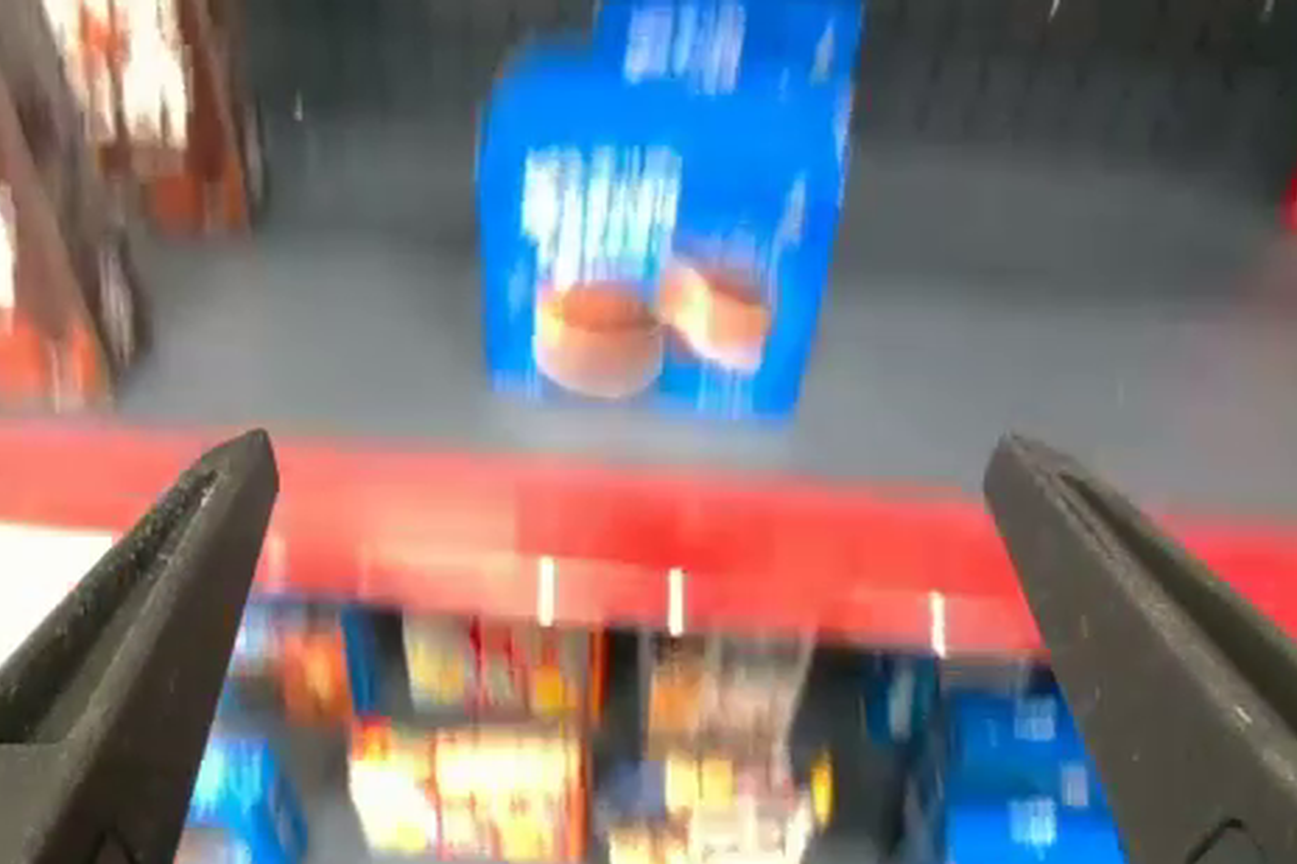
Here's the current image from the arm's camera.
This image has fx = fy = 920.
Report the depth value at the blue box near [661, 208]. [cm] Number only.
27.3
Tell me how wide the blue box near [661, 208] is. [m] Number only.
0.107
